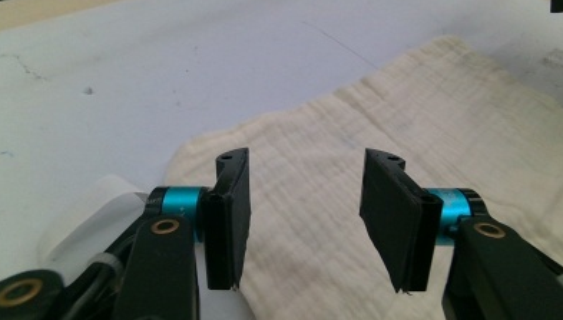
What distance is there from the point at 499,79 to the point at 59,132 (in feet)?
1.135

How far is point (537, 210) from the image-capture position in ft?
0.650

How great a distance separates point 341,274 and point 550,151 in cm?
19.8

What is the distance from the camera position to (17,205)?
5.95 inches

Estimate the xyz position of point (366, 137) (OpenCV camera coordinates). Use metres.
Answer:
(0.058, -0.016, 0.214)

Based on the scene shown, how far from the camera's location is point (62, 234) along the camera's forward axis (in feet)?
0.480

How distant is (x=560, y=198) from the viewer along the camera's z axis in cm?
20.7

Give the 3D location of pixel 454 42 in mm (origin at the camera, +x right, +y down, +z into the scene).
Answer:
(172, -117, 309)

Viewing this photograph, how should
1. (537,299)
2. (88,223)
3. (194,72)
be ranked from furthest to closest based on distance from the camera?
(194,72) → (88,223) → (537,299)

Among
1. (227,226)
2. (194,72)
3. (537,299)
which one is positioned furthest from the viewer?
(194,72)

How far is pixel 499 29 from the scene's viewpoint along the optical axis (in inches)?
13.36

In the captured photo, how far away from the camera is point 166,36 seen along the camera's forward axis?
0.248 meters

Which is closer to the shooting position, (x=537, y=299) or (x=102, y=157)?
(x=537, y=299)

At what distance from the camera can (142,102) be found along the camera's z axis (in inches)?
7.98

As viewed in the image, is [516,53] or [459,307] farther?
[516,53]

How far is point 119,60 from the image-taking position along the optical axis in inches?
8.76

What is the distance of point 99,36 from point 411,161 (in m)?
0.248

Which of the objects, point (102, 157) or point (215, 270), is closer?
point (215, 270)

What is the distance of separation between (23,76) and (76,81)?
0.108 ft

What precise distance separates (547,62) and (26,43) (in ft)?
1.502

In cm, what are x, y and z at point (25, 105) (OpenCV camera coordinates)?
(-15.8, -3.3, 18.7)

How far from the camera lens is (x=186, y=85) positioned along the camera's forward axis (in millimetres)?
218
